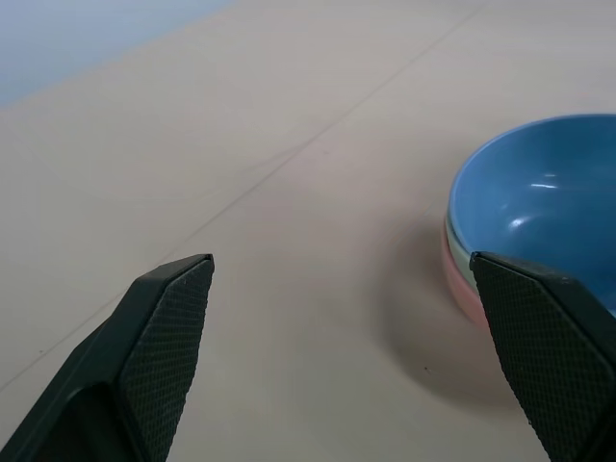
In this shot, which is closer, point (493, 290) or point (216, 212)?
point (493, 290)

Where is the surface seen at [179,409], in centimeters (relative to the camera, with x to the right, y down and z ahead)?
(-2.6, 3.6, 7.6)

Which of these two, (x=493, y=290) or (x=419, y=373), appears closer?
(x=493, y=290)

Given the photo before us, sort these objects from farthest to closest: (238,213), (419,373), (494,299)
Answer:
(238,213) > (419,373) > (494,299)

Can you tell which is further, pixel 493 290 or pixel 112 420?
pixel 493 290

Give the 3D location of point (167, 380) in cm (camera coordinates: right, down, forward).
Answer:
(-2.6, 2.8, 7.0)

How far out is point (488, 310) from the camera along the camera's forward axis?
0.311 feet

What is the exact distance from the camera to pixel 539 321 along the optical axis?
0.237 ft

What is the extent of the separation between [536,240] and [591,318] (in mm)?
201

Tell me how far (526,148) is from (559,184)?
0.033 m

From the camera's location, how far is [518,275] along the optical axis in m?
0.080

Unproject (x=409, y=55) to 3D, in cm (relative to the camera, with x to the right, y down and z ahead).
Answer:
(13.1, -23.0, 48.7)

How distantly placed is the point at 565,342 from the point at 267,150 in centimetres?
33.5

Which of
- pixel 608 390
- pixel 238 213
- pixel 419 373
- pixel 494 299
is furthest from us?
pixel 238 213

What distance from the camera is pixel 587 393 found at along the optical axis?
0.199 ft

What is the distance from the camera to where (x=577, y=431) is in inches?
2.49

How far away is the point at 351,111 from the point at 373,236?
181mm

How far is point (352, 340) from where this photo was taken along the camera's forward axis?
23.3cm

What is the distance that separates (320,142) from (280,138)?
0.138ft

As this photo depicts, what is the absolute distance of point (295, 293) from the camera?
260mm

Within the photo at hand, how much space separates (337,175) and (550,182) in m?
0.163

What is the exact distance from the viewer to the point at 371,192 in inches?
12.50

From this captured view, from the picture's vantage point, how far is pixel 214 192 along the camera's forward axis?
34.1cm
